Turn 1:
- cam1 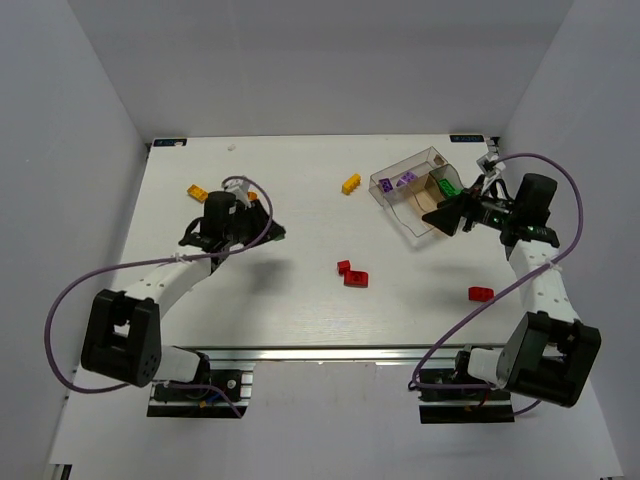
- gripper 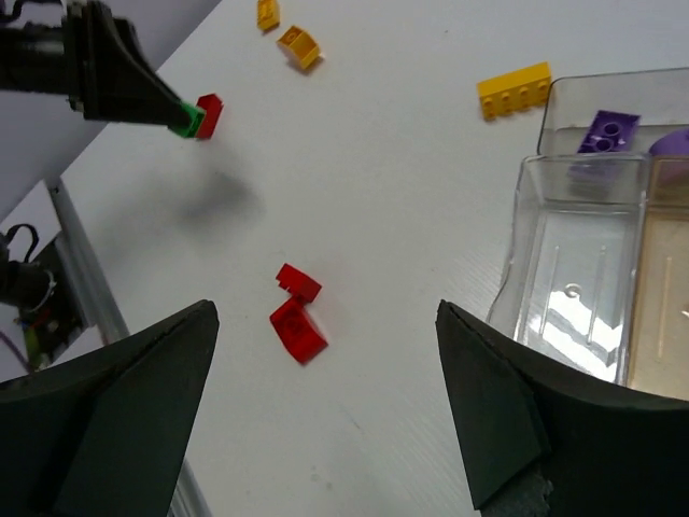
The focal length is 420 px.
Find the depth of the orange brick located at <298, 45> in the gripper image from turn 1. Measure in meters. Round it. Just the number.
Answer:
0.55
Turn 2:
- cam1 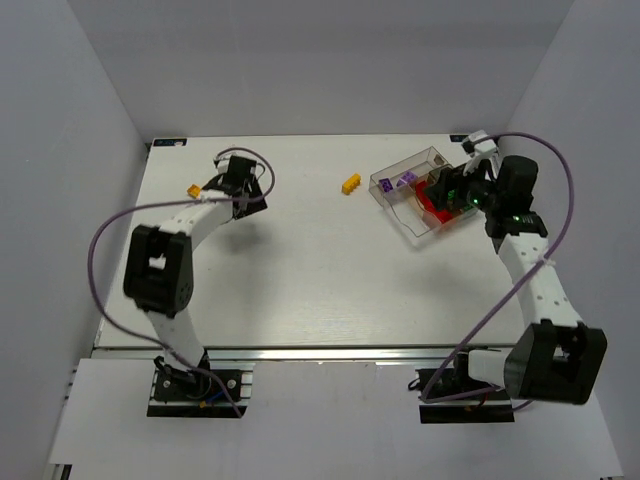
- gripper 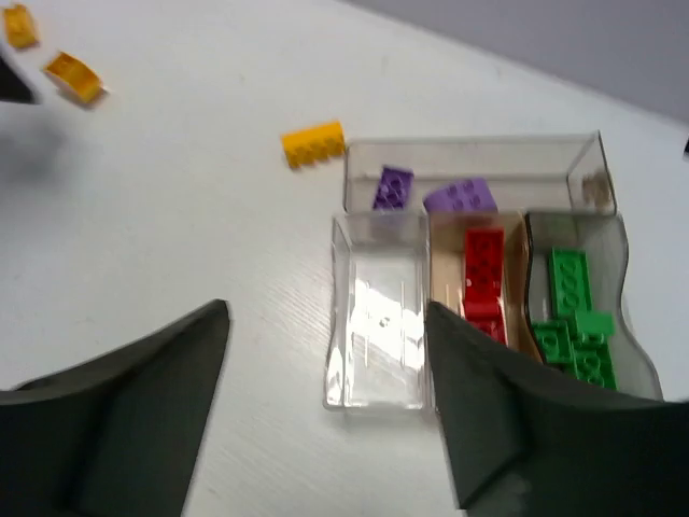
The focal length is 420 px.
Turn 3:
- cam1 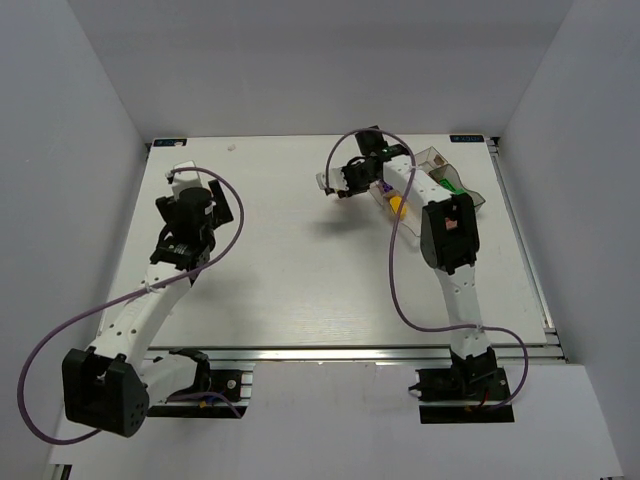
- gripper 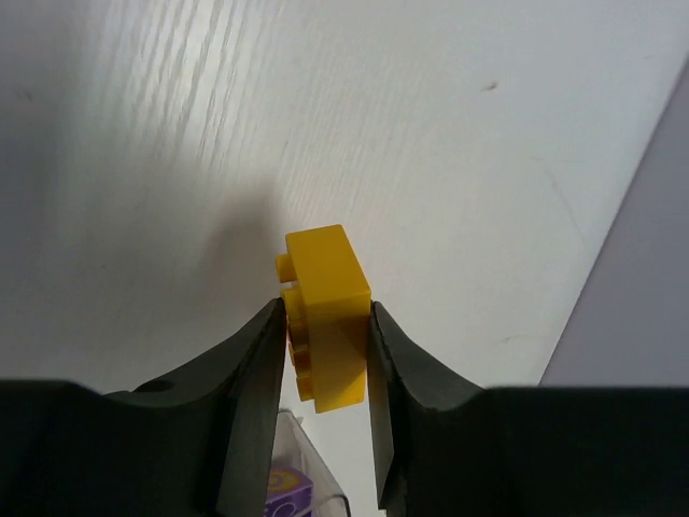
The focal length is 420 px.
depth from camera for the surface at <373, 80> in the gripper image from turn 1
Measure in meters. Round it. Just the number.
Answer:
0.52
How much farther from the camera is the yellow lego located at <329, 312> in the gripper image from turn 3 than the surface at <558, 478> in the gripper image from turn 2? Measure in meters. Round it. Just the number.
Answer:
0.06
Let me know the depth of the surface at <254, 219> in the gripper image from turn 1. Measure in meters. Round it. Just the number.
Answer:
0.51
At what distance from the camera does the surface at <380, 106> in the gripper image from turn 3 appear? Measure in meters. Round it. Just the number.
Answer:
0.19
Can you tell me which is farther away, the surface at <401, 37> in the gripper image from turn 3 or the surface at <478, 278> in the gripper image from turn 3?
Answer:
surface at <478, 278> in the gripper image from turn 3
